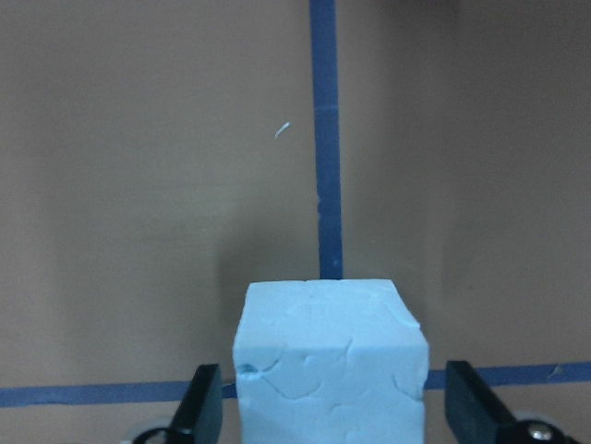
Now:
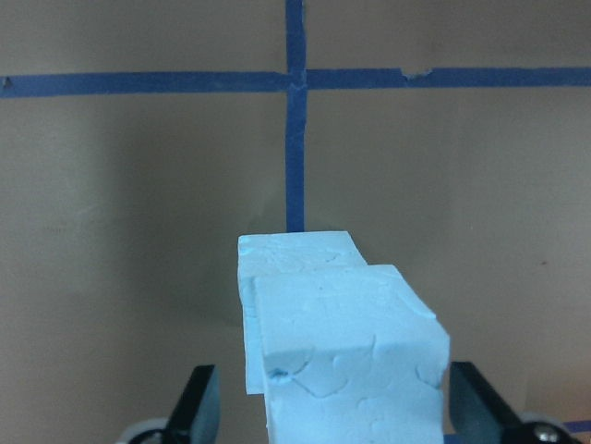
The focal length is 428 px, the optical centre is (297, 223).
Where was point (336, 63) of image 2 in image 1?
out of view
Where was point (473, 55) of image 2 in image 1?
out of view
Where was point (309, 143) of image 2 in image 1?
out of view
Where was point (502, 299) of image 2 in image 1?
out of view
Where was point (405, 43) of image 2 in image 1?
out of view
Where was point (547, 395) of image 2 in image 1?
out of view
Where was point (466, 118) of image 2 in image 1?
out of view
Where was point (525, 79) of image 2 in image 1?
out of view
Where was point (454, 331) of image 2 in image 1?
out of view
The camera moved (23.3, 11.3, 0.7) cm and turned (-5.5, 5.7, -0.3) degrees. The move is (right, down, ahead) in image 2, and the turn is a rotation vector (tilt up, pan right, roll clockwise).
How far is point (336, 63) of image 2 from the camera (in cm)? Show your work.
Same point in image 1: out of view, so can't triangulate
Depth ≈ 21.3 cm
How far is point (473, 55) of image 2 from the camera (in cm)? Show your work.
Same point in image 1: out of view, so can't triangulate
Depth ≈ 21.9 cm
